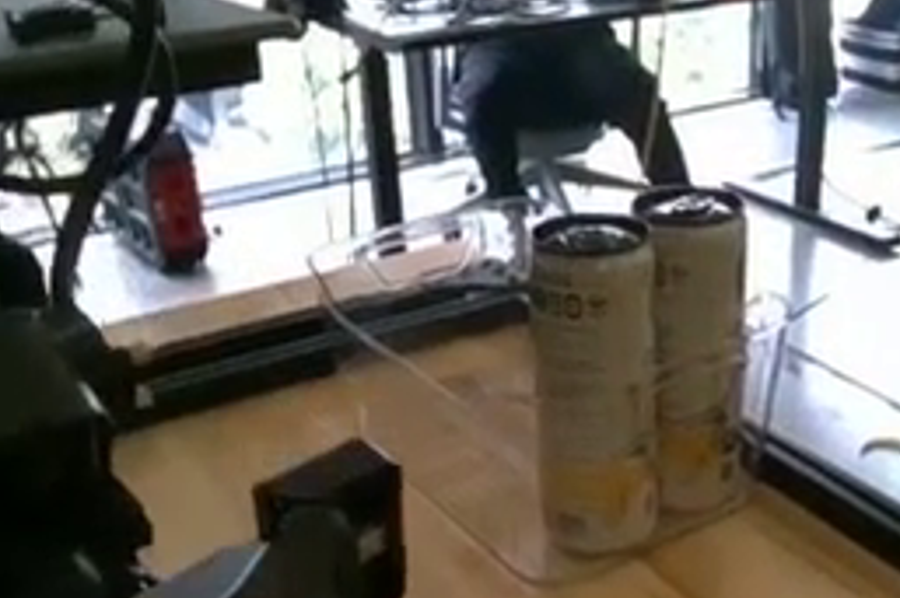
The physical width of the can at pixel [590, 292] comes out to fifty-three millimetres.
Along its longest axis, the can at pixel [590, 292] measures one hundred fifty-nine millimetres.
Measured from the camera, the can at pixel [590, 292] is four hundred ninety-two millimetres away.
